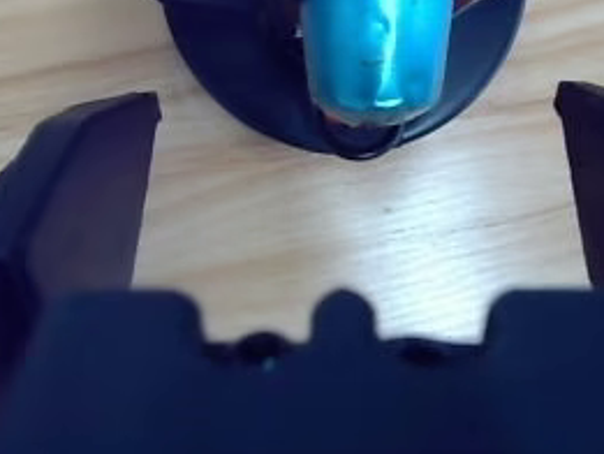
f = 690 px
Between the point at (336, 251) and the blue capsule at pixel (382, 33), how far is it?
About 4.6 inches.

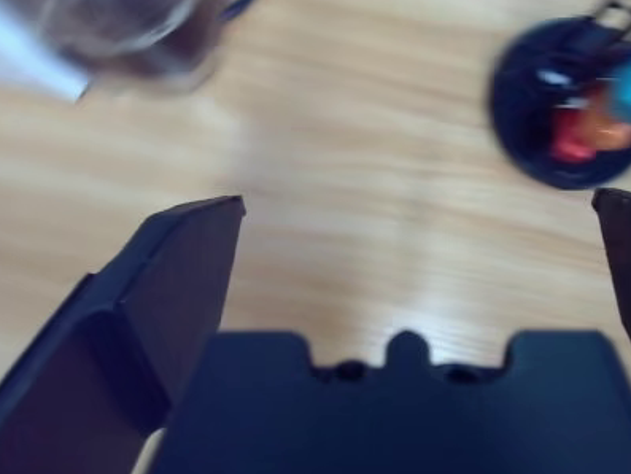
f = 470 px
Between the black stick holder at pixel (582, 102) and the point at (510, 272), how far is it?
About 4.1 inches.

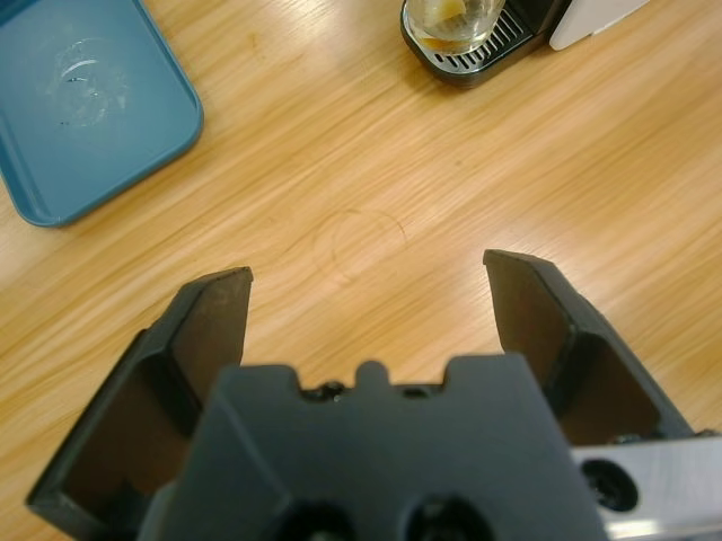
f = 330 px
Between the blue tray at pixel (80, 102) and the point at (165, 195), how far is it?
About 4.6 inches.

